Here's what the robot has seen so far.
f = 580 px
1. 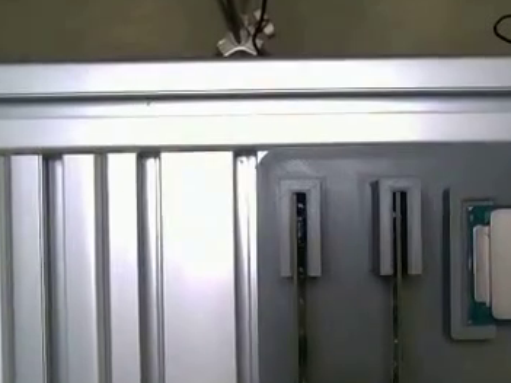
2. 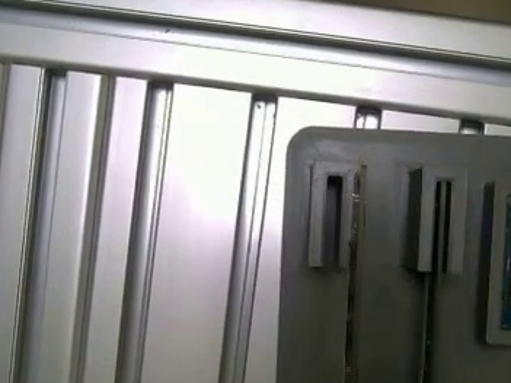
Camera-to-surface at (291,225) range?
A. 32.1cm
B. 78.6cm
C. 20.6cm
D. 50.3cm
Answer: C
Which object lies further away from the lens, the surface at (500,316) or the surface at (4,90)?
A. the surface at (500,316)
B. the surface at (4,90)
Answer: B
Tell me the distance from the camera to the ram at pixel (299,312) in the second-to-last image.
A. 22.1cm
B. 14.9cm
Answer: A
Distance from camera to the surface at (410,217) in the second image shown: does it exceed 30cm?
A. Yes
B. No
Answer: B
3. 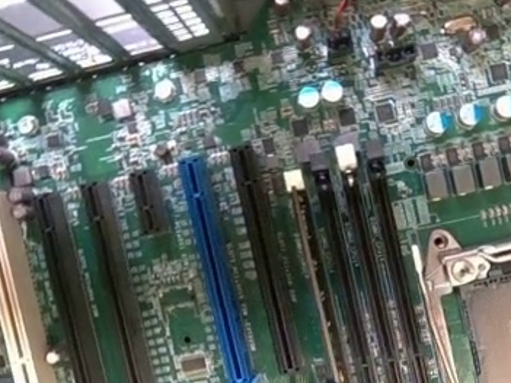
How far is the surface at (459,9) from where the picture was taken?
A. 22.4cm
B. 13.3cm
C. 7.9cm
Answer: A
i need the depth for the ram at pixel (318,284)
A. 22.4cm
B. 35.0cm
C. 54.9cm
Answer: A
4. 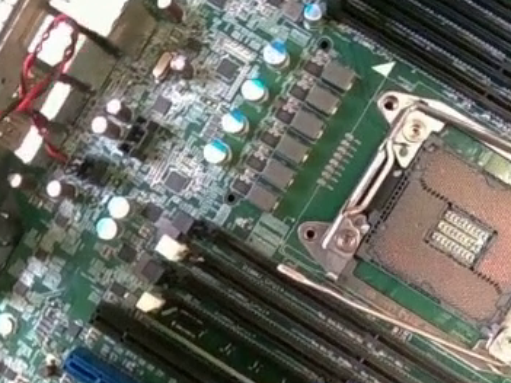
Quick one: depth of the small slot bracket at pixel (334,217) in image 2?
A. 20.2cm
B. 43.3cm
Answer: A
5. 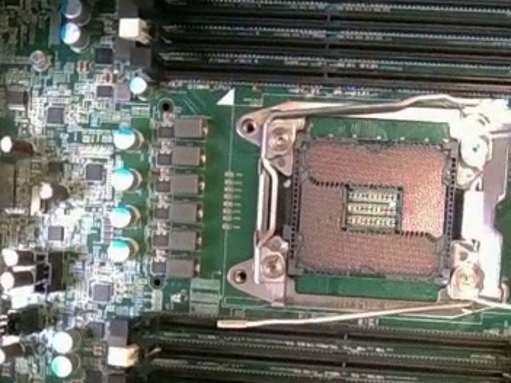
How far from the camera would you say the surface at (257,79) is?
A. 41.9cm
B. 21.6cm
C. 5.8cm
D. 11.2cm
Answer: B
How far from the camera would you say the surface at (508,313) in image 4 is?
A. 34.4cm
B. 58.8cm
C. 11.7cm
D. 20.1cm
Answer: D
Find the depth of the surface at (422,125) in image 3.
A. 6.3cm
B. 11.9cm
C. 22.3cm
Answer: C
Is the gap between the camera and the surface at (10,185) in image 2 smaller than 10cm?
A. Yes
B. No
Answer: B
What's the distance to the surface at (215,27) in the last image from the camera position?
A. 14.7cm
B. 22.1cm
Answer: B
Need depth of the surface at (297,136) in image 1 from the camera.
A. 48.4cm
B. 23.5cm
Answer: B
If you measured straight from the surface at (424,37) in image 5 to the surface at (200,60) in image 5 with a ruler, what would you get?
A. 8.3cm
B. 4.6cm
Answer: A
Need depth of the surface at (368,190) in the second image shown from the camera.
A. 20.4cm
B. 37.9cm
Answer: A
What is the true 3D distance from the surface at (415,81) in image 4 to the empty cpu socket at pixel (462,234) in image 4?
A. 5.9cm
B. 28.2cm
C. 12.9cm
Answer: A
